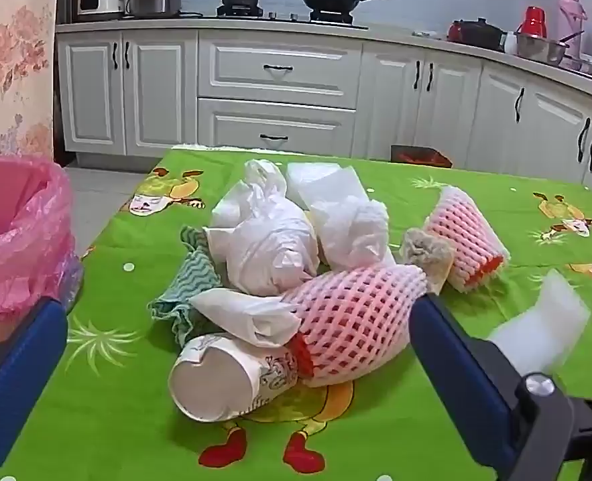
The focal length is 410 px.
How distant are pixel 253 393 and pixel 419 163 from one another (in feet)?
5.401

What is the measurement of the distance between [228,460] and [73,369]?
5.13 inches

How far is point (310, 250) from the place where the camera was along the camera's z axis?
291 mm

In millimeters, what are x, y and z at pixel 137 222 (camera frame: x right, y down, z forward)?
(-177, -18, 439)

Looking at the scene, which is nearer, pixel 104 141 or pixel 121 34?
pixel 121 34

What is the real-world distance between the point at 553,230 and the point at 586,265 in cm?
9.3

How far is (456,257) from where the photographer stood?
0.361 metres

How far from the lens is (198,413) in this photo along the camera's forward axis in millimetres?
229

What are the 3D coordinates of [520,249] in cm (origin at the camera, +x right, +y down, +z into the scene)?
(27.8, 1.9, 45.8)

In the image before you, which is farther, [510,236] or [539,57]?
[539,57]

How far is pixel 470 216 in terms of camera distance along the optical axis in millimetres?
378

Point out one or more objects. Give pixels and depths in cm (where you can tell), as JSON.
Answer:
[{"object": "tipped paper cup", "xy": [221, 380], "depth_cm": 22.6}, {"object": "sponge", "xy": [426, 250], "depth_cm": 34.4}, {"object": "pink foam fruit net", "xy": [355, 320]}]

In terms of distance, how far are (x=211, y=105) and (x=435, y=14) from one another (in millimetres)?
1400

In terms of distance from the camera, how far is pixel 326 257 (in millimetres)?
292

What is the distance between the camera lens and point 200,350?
0.238 meters

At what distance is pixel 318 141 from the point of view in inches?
73.98

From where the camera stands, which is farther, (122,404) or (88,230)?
(88,230)

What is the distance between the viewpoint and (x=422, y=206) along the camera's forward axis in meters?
0.537
